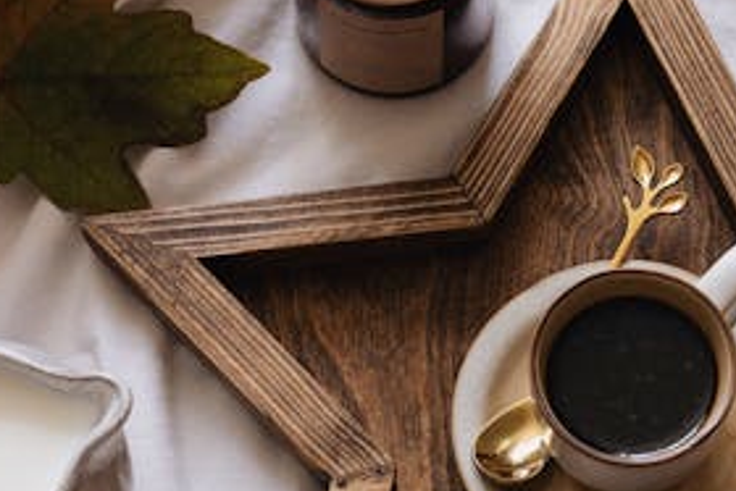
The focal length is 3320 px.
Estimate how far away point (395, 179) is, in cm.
125.6
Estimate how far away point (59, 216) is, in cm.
124.5
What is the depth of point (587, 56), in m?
1.26
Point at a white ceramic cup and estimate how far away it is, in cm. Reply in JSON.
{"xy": [716, 329], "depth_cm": 116.4}
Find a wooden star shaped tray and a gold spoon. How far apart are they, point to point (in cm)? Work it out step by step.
Wooden star shaped tray: pixel (482, 240), depth ≈ 124.2 cm
Gold spoon: pixel (524, 418), depth ≈ 119.3 cm
Offset across the image ≈ 6.5 cm
Depth offset = 124.2 − 119.3 = 4.9 cm
Distance = √(offset across the image² + depth offset²) = √(6.5² + 4.9²) = 8.1 cm
